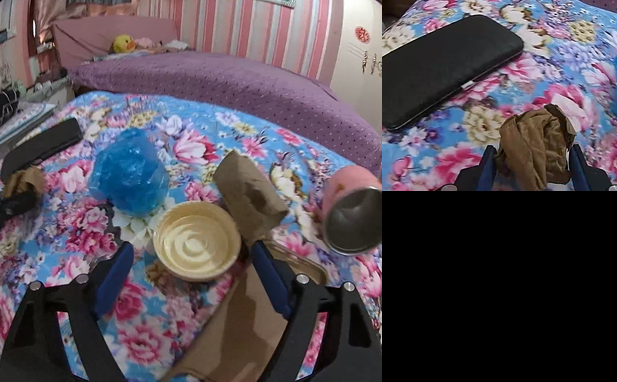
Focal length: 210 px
Operator: Work out how far the floral bedspread at (x=402, y=175) is from the camera's viewpoint. (Unit: meters) Leave out the unit.
Robot: 0.123
Operator: Work out how far pixel (x=565, y=186) is from the camera's viewpoint. (Unit: meters) Leave out the unit.
Robot: 0.126
Operator: Work out how far pixel (x=475, y=99) is from the camera's viewpoint. (Unit: meters) Leave out the unit.
Robot: 0.168
